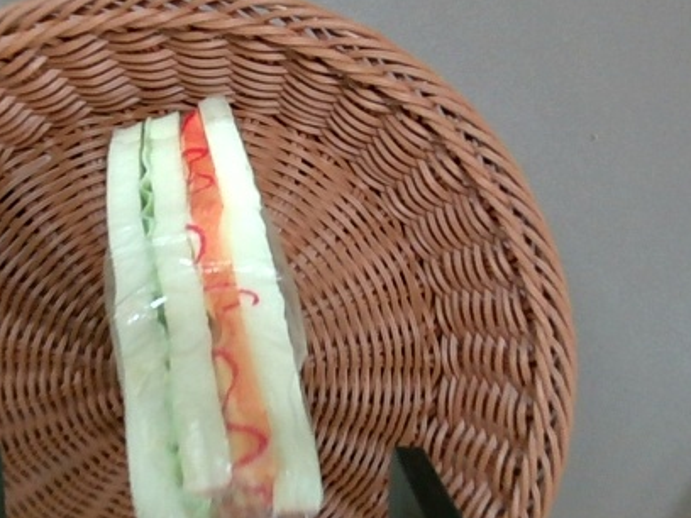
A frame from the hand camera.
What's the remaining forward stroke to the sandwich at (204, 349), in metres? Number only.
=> 0.020
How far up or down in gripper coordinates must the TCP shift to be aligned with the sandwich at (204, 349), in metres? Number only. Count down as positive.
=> -0.022
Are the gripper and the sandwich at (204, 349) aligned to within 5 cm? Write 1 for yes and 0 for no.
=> 1
